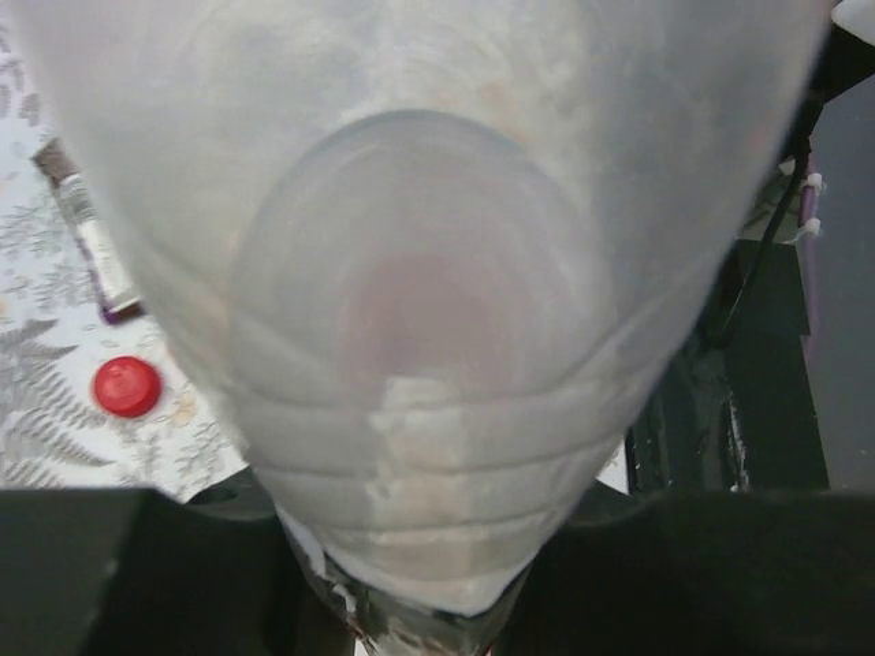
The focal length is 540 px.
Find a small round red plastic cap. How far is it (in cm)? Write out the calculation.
Position in the image: (126, 381)
Edges: (95, 376), (158, 397)
Size in the image = √((158 - 95)² + (397 - 376)²) = 66 px
Actual size ≈ 3.3 cm
Depth = focal length × actual size / size in the image = 540 × 3.3 / 66 = 27.0 cm
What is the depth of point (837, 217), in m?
0.370
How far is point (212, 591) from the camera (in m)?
0.045
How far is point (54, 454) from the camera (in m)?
0.271
